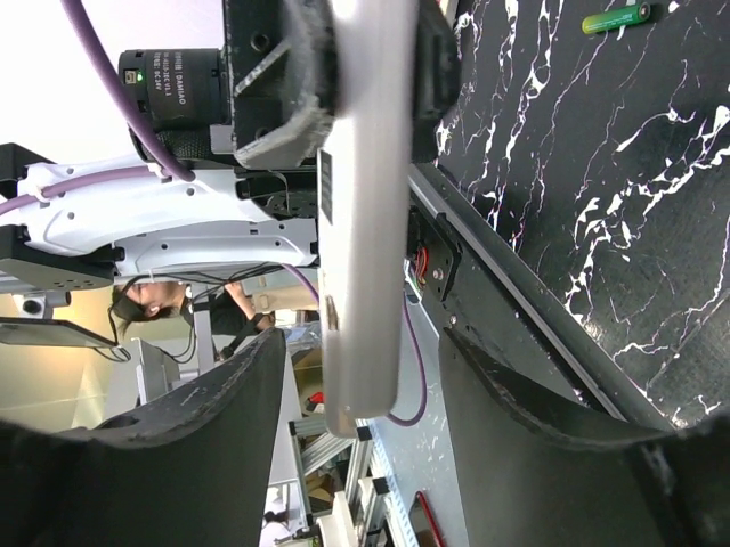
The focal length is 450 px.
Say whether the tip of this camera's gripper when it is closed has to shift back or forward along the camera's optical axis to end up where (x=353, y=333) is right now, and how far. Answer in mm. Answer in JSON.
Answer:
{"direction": "back", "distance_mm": 44}

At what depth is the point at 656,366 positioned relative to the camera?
0.880 ft

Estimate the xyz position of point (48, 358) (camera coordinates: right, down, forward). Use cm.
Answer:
(-217.7, 54.3, 299.5)

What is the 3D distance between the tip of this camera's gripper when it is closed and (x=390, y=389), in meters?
0.039

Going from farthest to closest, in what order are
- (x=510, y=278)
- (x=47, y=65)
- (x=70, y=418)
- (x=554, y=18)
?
(x=70, y=418), (x=47, y=65), (x=510, y=278), (x=554, y=18)

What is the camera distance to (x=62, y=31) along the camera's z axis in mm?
588

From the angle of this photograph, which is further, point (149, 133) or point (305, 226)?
point (305, 226)

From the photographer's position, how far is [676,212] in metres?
0.248

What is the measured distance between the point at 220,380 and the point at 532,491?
64 millimetres

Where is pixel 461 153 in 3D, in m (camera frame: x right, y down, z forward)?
(0.096, -0.131, 0.467)

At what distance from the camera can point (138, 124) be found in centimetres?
20.0

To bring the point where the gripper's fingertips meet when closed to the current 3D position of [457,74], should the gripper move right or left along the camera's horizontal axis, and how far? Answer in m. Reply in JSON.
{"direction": "right", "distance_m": 0.019}

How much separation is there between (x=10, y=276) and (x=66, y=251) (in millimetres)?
73

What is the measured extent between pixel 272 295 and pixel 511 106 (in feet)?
2.661

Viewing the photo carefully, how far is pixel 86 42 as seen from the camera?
0.557ft

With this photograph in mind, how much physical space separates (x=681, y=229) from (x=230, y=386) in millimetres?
260

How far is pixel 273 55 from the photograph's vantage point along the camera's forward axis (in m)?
0.118

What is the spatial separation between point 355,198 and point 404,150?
0.047 ft

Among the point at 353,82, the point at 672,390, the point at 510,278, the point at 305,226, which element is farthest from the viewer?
the point at 305,226

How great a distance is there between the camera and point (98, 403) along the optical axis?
3.176 meters

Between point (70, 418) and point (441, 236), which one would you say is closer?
point (441, 236)

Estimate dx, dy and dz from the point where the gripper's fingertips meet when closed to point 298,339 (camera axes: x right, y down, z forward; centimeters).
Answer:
(-15.1, 11.1, 81.3)

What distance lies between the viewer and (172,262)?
1.436ft

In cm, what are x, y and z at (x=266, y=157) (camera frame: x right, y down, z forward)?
(-3.1, -3.7, 13.5)

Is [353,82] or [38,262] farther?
[38,262]

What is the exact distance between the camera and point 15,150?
12.94 inches

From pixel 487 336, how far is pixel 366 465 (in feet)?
1.821
